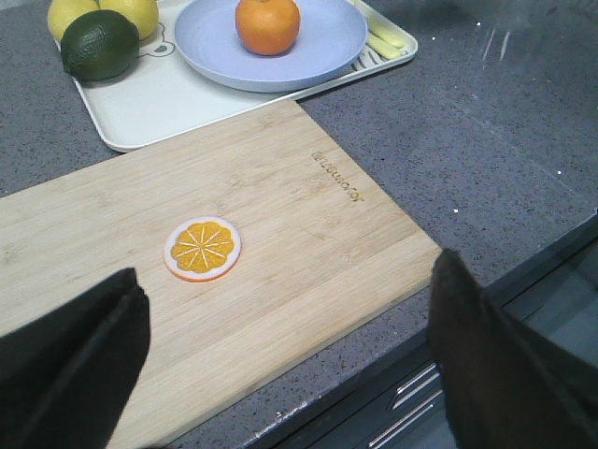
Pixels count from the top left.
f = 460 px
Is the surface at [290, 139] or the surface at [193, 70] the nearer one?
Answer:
the surface at [290, 139]
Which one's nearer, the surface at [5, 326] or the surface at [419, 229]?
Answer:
the surface at [5, 326]
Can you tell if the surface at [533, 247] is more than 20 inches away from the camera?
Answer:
no
